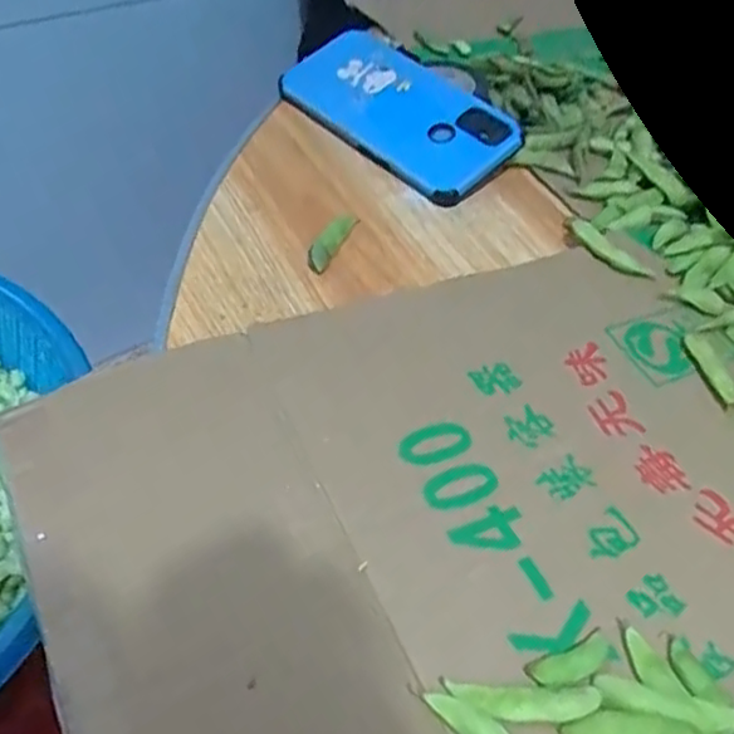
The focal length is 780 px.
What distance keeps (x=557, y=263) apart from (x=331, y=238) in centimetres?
12.9

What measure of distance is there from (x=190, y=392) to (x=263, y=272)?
3.93 inches

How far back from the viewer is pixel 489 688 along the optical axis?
0.281 meters

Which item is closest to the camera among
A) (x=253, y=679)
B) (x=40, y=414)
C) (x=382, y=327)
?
(x=253, y=679)

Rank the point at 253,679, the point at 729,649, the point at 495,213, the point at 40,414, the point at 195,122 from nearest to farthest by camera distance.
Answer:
1. the point at 253,679
2. the point at 729,649
3. the point at 40,414
4. the point at 495,213
5. the point at 195,122

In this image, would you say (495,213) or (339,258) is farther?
(495,213)

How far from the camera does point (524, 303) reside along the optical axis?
1.368 feet

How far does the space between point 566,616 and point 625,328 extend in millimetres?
168

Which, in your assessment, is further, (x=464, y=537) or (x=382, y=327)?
(x=382, y=327)

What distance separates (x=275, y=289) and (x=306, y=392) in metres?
0.084

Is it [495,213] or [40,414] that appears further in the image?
[495,213]

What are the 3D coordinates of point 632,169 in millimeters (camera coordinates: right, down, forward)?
(174, -129, 512)

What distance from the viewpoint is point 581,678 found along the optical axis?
285 millimetres

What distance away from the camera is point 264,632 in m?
0.288

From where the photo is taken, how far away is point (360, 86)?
0.524 meters

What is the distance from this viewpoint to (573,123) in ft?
1.755

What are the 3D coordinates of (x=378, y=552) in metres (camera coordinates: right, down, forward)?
(0.005, 0.074, 0.313)

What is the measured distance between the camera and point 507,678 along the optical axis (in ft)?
0.941

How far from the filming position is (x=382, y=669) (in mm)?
283

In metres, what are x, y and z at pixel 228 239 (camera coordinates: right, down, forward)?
(-0.077, -0.071, 0.434)

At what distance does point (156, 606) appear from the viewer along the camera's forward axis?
291 mm

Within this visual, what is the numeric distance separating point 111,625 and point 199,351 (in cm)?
13.0

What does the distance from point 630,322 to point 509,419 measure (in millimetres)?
100
